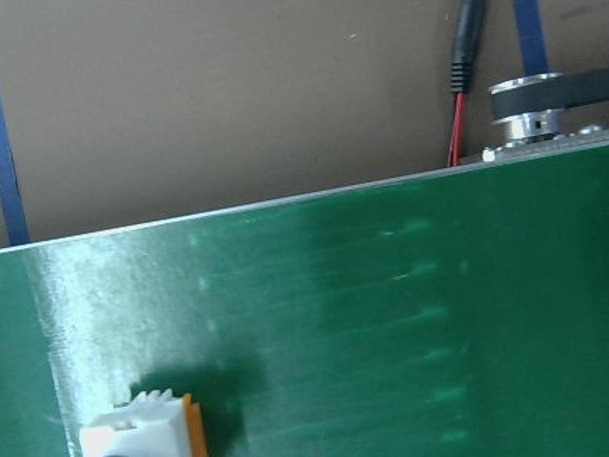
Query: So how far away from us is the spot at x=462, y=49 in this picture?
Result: 0.277 m
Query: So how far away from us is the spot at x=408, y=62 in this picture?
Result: 0.282 m
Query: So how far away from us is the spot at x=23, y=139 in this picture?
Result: 0.297 m
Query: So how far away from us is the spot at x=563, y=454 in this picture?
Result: 0.219 m
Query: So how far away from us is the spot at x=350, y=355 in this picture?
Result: 0.224 m
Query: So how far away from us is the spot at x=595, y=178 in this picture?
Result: 0.214 m
